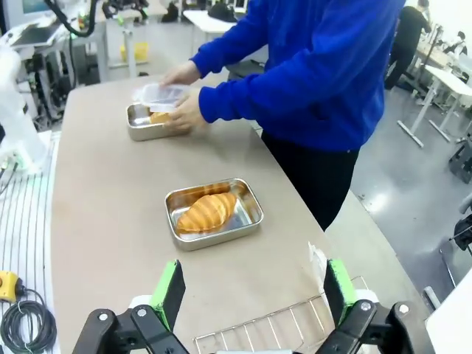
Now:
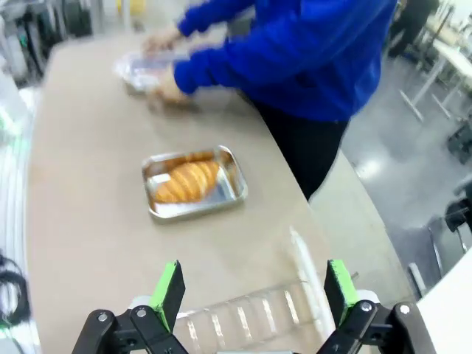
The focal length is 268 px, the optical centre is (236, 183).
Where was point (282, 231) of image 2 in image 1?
[300, 254]
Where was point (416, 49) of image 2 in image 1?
[410, 77]
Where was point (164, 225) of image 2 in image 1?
[187, 252]
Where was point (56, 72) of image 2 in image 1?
[73, 114]
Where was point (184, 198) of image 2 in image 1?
[205, 227]
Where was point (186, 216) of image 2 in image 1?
[208, 241]
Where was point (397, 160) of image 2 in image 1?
[403, 188]
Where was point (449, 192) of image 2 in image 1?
[455, 211]
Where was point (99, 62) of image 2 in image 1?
[115, 105]
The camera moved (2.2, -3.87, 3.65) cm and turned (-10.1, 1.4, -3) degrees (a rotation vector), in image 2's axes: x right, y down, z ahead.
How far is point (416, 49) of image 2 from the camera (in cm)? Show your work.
Match in image 1: (410, 77)
Lens distortion: too large to triangulate
Depth ~ 319.7 cm
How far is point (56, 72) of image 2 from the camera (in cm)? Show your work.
Match in image 1: (73, 114)
Lens distortion: too large to triangulate
Depth ~ 65.7 cm
